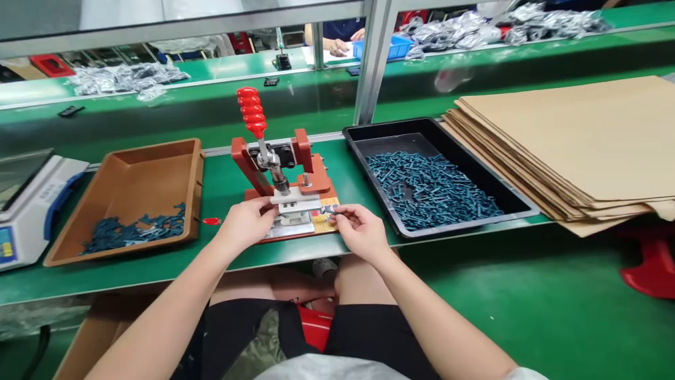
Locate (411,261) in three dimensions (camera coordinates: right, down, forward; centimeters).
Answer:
(36.5, 47.1, 117.3)

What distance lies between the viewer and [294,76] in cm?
97.6

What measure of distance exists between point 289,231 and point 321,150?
30.2 centimetres

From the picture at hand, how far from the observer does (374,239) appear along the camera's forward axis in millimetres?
356

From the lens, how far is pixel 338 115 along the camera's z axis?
114.4cm

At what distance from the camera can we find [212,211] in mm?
462

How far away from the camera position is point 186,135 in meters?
0.941

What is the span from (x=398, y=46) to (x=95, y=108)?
1.425 metres

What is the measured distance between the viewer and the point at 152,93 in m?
0.770

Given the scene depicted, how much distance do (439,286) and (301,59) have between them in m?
1.645

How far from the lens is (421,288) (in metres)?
0.353

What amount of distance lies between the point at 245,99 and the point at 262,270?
611 millimetres

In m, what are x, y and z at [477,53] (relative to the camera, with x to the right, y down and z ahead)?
(0.689, -0.903, 1.066)

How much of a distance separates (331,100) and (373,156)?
76.9 centimetres

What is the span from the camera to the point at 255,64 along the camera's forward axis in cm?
278.3

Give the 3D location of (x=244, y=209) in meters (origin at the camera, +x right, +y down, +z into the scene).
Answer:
(-0.148, 0.040, 0.319)

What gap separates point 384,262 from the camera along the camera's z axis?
13.83 inches
